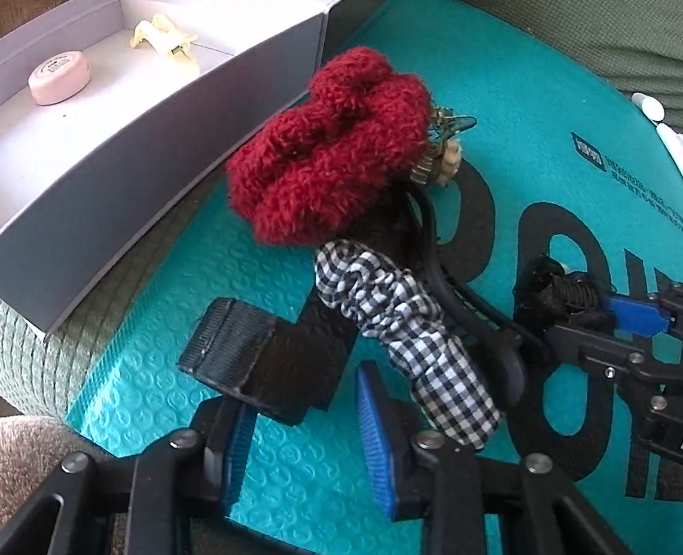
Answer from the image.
(1) Tell me how far into the scene pixel (143, 371) sits, measured from the camera. Measure in cm.
Solution: 12.0 cm
(2) closer one? pixel (597, 113) / pixel (92, 45)
Solution: pixel (92, 45)
(3) Say how far pixel (265, 362) is from pixel (597, 113). Measure in cm.
Solution: 46.5 cm
(4) Depth to pixel (66, 98), please. Measure in cm.
Solution: 18.6 cm
(5) How far would I have to move to get from pixel (139, 215) to pixel (66, 98) in a straight line? Measure in cm.
Solution: 15.4 cm
(6) How far from the camera would you say pixel (139, 274) is? Measure in cm.
Solution: 14.2 cm
(7) Please report how much more distance separates the camera from pixel (139, 215) than from pixel (265, 362). Measure in cm.
Solution: 4.5 cm
